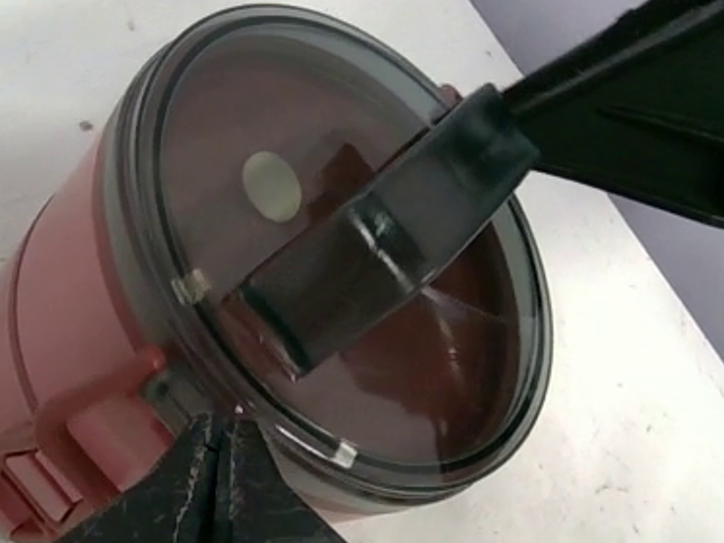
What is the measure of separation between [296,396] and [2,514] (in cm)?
14.0

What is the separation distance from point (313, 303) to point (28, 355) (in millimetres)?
90

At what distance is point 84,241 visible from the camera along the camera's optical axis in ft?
0.58

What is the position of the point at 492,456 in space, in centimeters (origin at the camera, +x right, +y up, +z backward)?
(3.4, -4.9, -20.2)

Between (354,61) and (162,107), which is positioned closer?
(162,107)

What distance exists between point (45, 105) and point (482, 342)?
0.754 ft

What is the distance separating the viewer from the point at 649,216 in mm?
700

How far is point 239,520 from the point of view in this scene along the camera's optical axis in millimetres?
88

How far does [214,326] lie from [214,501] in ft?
0.22

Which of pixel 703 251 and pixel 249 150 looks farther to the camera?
pixel 703 251

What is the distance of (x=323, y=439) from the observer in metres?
0.17

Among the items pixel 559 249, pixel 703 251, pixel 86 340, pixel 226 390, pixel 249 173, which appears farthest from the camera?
pixel 703 251

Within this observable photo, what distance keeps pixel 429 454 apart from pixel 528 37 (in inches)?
21.92

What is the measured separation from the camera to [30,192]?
1.026 feet

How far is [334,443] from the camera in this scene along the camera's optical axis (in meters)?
0.17

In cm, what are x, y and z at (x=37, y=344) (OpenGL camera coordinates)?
(-8.8, -1.9, -19.7)

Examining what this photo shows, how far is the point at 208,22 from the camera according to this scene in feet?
0.66

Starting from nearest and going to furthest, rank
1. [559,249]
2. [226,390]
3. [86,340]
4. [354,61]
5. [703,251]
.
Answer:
1. [226,390]
2. [86,340]
3. [354,61]
4. [559,249]
5. [703,251]

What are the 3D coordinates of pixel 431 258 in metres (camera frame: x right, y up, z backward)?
(0.015, 0.003, -0.178)

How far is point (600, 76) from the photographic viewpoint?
9.71 inches

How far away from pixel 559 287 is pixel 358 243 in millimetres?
406

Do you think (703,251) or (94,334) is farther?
(703,251)

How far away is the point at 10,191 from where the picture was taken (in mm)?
306
